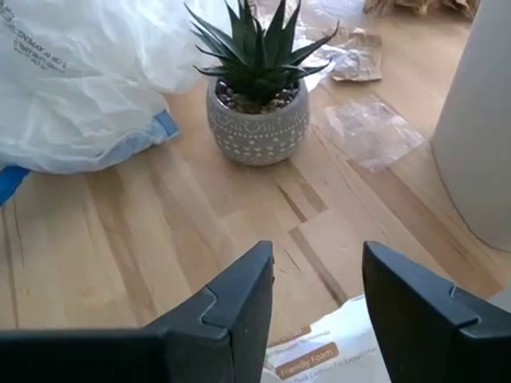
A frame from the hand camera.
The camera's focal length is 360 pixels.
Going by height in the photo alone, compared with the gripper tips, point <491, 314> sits lower.
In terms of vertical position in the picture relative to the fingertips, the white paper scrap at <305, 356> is further down.
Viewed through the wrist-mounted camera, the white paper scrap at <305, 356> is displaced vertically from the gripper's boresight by 13 cm down.
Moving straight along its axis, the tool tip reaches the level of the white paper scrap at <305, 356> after 9 cm.
